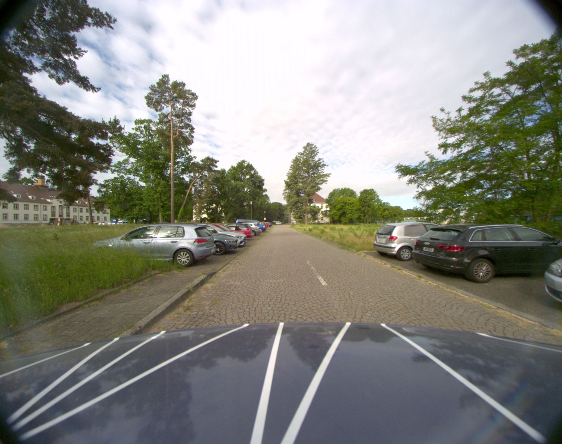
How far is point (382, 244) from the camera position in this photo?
8162mm

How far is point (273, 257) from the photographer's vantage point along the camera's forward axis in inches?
359

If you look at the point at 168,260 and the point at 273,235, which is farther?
the point at 273,235

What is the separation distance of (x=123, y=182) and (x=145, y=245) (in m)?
77.9

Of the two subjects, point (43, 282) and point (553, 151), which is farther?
point (553, 151)

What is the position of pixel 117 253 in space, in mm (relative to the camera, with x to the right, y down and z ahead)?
(-4475, 801, 5352)

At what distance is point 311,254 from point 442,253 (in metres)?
5.59

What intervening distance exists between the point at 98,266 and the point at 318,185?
73367 millimetres

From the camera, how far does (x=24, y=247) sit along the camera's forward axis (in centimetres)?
448

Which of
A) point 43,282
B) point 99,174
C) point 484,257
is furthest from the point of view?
point 99,174

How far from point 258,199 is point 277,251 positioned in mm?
69550

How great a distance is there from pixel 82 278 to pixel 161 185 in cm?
4980

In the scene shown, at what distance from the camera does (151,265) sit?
571 cm

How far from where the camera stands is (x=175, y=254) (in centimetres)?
653

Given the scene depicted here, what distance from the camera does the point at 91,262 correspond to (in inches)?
171

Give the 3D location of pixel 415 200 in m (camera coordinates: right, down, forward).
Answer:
(6.50, -1.16, 9.63)

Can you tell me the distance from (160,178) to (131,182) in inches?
1178

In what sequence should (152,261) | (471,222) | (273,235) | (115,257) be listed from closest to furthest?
1. (115,257)
2. (152,261)
3. (471,222)
4. (273,235)

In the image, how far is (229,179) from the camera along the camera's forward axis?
67106mm

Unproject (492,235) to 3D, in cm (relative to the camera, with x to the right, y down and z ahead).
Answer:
(532, 30, 500)

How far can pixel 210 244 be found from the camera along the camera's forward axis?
740 cm

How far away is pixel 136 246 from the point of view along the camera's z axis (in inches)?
254

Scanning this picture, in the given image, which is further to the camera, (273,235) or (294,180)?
(294,180)
